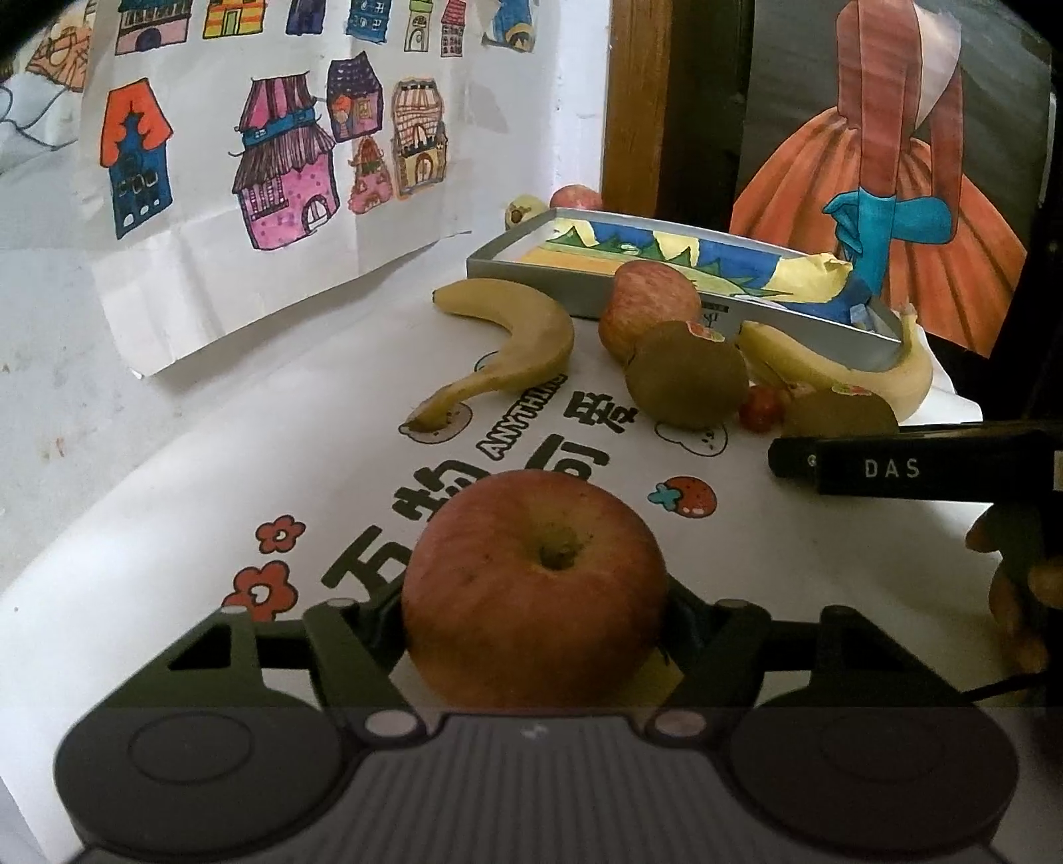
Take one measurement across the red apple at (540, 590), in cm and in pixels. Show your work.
Real size ≈ 6.4 cm
Edges: (402, 590), (667, 590)
Size in pixels = 667 − 402 = 265 px
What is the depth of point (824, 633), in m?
0.077
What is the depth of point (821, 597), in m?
0.169
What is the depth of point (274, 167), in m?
0.225
